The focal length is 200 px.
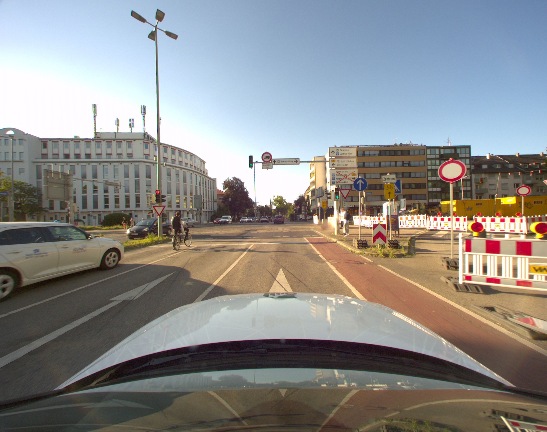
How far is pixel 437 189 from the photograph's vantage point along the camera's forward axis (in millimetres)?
51840

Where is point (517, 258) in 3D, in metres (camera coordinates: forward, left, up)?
(6.47, -7.58, -1.36)

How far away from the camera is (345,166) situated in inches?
558

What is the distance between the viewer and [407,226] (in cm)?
1657

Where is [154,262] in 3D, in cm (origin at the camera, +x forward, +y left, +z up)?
(692, 416, -159)

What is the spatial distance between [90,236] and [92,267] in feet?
2.76

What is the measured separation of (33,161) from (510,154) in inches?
4905

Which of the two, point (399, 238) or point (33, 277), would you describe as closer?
point (33, 277)

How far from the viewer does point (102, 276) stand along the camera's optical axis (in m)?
5.46

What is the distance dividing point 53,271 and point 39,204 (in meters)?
67.6

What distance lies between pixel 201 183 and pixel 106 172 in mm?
23643

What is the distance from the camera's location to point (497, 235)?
40.1 ft

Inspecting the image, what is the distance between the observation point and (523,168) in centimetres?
5322

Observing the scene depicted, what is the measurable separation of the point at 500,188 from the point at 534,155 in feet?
64.6

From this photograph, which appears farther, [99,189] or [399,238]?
[99,189]

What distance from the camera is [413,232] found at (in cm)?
1432

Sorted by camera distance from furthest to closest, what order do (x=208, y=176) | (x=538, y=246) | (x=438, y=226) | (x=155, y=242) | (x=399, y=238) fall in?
(x=208, y=176) > (x=438, y=226) > (x=155, y=242) > (x=399, y=238) > (x=538, y=246)

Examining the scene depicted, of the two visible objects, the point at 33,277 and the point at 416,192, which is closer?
the point at 33,277

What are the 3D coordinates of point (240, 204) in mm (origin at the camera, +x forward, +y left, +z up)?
(79467, 14414, 4129)

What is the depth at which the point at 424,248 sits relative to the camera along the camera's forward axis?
330 inches

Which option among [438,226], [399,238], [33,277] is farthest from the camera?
[438,226]

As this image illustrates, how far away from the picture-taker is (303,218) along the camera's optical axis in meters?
56.2

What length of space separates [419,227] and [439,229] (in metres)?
1.86
